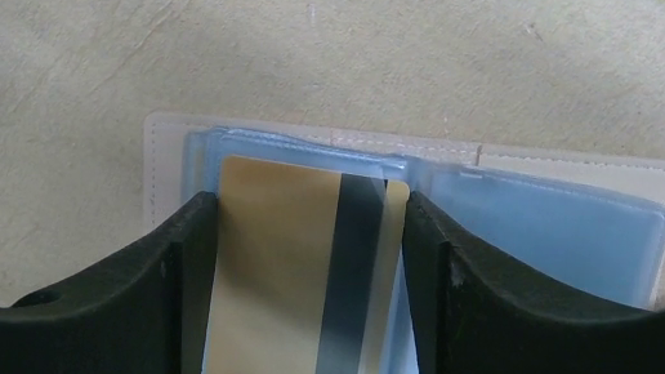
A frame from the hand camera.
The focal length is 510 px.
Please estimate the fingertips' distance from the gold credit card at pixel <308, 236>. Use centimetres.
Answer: 1.0 cm away.
